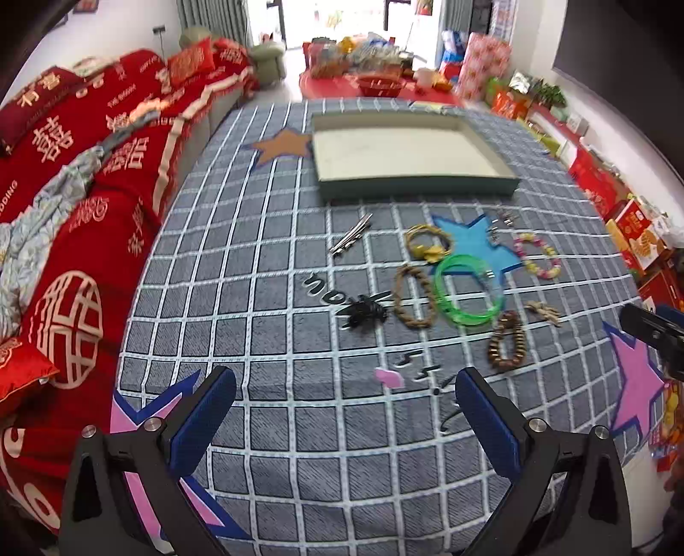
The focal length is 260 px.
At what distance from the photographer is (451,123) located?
401mm

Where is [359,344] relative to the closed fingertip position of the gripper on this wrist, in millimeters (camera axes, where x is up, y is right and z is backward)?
(-9, 13, -90)

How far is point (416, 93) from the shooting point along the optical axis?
0.811 m

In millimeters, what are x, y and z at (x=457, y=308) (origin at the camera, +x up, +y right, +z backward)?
(-15, 106, -234)

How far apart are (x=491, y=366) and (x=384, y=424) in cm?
10.9

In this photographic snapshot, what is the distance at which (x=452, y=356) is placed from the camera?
0.213m

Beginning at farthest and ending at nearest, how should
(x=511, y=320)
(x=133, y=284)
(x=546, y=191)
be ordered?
(x=133, y=284)
(x=546, y=191)
(x=511, y=320)

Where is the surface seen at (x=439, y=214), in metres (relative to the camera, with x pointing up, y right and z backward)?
(0.094, 0.113, -0.295)

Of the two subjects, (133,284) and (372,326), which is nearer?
(372,326)

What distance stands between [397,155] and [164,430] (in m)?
0.406

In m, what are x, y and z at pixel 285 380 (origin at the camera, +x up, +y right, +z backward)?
(-0.072, -0.049, -0.205)

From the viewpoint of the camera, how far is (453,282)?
9.84 inches

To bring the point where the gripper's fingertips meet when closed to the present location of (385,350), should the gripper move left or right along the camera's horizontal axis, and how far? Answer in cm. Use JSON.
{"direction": "right", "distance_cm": 3.5}

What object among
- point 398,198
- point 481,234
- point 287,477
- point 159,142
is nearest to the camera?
point 287,477

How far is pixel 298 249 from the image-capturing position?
10.67 inches

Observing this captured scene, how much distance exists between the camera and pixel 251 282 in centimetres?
25.3

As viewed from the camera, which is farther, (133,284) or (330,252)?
(133,284)

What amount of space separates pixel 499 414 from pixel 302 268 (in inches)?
8.67

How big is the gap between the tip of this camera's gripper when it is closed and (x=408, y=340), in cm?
10.7

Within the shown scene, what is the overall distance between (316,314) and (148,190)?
914 mm

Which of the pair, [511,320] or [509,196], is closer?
[511,320]

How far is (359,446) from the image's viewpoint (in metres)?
0.179

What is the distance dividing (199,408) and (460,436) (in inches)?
7.63

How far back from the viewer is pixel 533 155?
396mm

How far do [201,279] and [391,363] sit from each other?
21.3cm

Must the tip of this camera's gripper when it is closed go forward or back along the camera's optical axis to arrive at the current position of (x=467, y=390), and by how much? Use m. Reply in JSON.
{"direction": "back", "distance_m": 0.038}

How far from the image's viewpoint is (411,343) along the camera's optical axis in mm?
220
